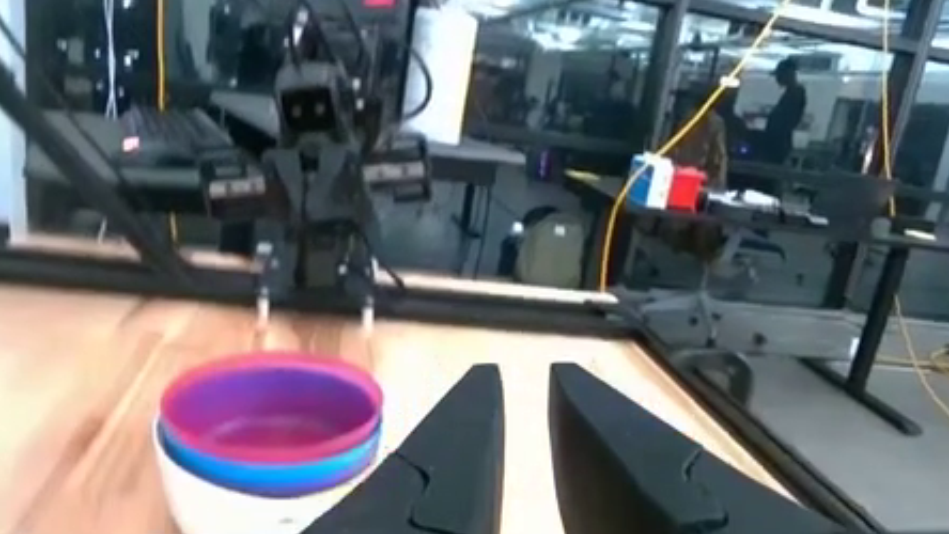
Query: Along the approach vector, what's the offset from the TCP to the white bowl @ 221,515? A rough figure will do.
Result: 16 cm.
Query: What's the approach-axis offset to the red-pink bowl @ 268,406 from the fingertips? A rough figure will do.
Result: 28 cm.
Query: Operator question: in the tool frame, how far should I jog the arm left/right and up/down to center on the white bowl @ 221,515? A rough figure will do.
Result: 12 cm left, 16 cm down.
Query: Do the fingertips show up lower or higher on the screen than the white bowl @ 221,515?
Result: Higher.
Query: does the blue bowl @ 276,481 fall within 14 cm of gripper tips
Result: No.
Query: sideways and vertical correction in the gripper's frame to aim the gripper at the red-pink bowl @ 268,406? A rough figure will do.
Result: 13 cm left, 17 cm down.
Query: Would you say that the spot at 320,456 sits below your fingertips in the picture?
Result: Yes.
